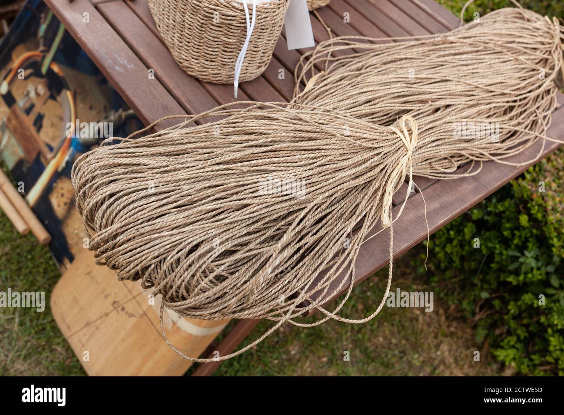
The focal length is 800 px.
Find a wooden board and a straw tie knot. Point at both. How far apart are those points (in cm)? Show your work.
Wooden board: pixel (123, 324), depth ≈ 157.5 cm
Straw tie knot: pixel (400, 168), depth ≈ 124.2 cm
Offset in the image plane ≈ 57.3 cm
Depth offset = 157.5 - 124.2 = 33.3 cm
Distance = √(offset in the image plane² + depth offset²) = √(57.3² + 33.3²) = 66.3 cm
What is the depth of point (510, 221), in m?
1.76
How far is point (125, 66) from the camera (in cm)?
138.0
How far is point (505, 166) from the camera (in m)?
1.46
